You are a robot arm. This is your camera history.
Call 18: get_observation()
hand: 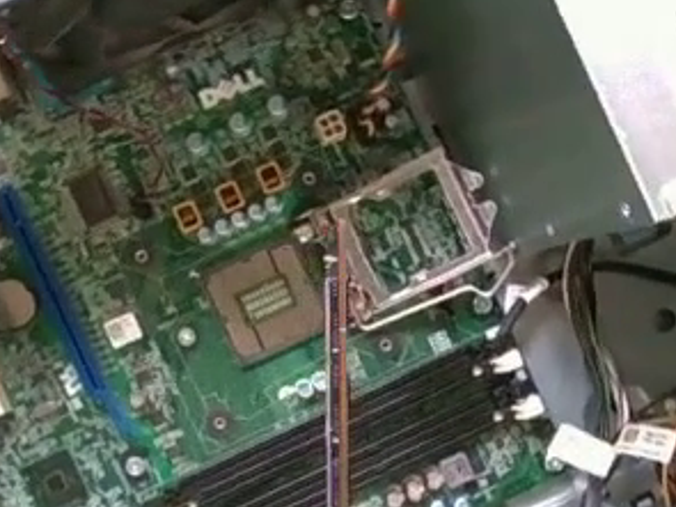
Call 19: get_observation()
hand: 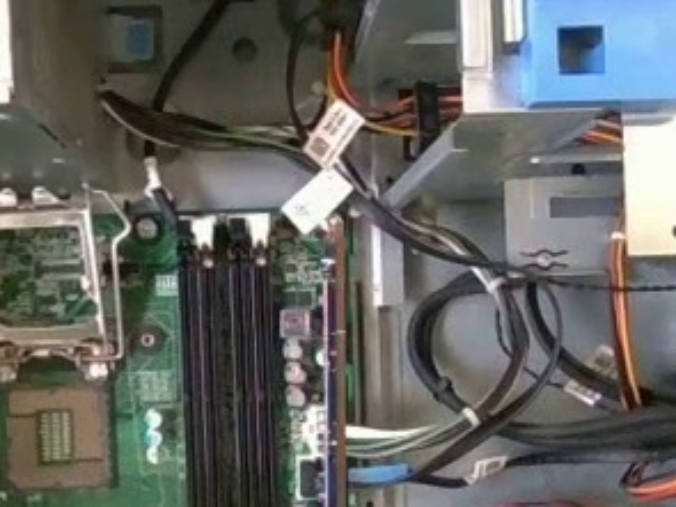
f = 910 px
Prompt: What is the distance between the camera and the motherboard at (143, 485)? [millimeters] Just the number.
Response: 345

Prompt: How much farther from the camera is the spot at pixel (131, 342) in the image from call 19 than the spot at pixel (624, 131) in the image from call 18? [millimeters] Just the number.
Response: 110

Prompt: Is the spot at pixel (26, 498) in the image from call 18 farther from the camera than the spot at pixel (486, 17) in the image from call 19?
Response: yes

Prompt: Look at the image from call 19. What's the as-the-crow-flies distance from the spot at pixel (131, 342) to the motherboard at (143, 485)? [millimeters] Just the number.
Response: 56

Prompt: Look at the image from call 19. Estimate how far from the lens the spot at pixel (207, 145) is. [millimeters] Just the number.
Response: 350

